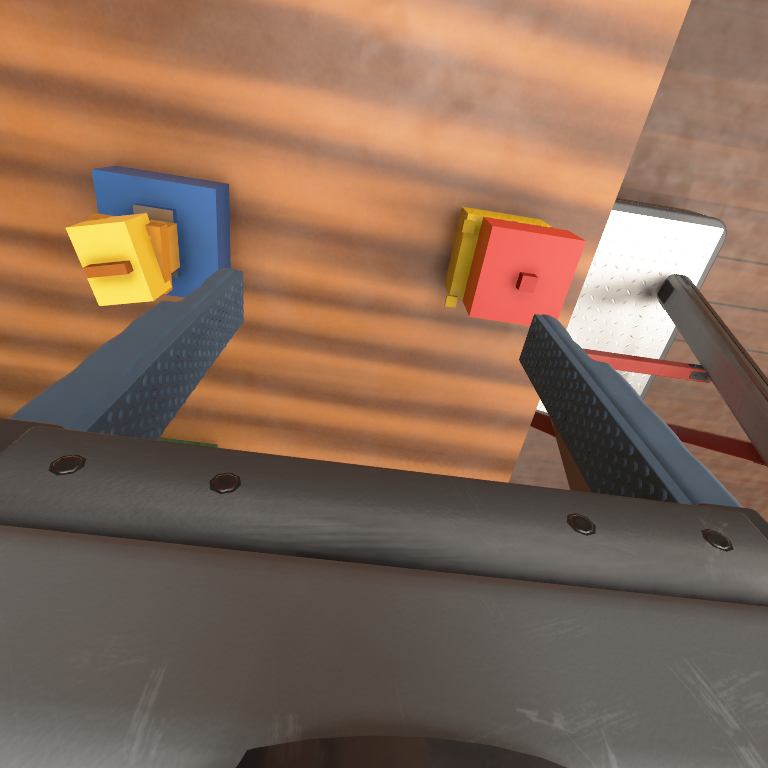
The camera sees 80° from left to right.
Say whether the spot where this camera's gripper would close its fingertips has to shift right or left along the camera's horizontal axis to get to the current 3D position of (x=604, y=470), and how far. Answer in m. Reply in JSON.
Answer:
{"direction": "right", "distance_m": 0.062}

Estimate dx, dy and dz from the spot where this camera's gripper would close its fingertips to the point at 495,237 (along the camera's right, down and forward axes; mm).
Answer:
(68, -61, 77)

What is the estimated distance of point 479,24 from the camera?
0.926ft

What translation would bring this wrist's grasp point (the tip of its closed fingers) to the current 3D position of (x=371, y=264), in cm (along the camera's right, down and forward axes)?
(-1.2, -6.4, 15.1)

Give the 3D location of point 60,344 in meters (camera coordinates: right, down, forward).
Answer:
(-0.280, -0.034, 0.394)

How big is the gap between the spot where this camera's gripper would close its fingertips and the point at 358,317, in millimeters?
177

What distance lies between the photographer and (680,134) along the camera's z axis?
1.132 m

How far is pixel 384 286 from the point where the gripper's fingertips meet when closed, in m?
0.167

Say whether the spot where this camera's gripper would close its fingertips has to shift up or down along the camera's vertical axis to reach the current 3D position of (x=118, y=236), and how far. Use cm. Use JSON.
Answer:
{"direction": "up", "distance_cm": 5.3}

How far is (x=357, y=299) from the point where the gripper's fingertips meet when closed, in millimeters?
172

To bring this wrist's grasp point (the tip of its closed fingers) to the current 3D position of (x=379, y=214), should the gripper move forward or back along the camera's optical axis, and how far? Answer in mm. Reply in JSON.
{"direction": "forward", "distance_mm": 133}

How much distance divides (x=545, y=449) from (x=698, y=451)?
54.8cm

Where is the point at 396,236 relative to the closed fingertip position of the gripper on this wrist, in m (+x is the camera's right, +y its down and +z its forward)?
(0.008, -0.082, 0.140)

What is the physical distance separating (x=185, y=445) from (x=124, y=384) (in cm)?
4.4

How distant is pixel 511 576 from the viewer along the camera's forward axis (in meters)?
0.066

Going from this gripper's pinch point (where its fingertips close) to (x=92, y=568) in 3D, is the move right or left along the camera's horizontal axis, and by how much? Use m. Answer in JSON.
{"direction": "left", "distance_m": 0.037}

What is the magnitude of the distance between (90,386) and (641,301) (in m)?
1.286

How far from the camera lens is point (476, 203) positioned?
1.097 feet

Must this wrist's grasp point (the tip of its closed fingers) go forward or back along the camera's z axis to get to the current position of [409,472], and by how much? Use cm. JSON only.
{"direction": "back", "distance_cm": 12.5}

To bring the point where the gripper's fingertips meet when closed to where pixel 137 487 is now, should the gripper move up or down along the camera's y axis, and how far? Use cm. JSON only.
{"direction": "down", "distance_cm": 4.6}
